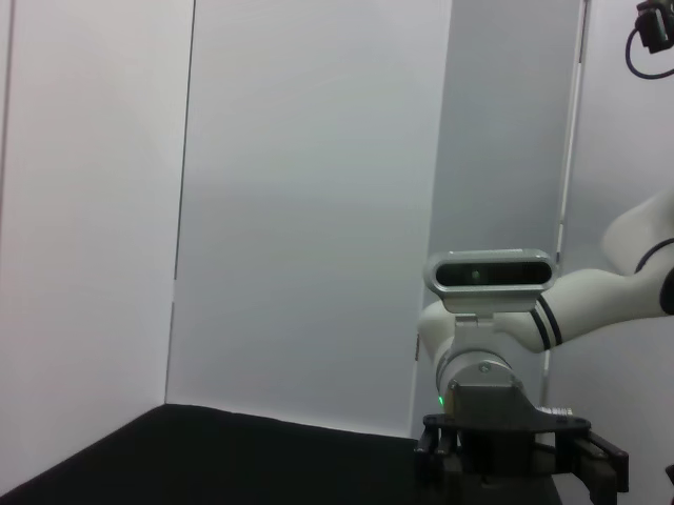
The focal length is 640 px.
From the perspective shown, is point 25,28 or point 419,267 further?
point 419,267

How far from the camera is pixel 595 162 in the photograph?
939 millimetres

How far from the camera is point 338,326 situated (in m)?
0.955

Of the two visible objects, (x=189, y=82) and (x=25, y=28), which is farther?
(x=189, y=82)

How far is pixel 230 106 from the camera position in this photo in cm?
96.5

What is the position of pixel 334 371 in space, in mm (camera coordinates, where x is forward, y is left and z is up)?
(959, -7, -175)

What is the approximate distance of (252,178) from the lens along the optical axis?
37.94 inches

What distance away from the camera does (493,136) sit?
94.0cm

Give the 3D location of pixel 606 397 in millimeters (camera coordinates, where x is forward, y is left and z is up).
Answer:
(912, -389, -200)

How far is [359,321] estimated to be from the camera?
950mm

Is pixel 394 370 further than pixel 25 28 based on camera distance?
Yes

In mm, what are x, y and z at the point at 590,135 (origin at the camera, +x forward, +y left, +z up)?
(940, -378, 175)

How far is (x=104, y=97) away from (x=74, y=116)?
0.064 meters

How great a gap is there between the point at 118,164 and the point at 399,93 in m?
0.404

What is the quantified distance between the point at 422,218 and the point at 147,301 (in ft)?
1.346

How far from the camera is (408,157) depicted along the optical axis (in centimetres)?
93.3

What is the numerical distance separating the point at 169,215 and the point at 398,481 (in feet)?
1.603

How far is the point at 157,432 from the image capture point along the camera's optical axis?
0.884 meters

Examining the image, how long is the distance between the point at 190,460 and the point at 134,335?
7.53 inches

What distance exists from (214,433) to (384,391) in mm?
252

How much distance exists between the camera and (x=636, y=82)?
0.928 meters
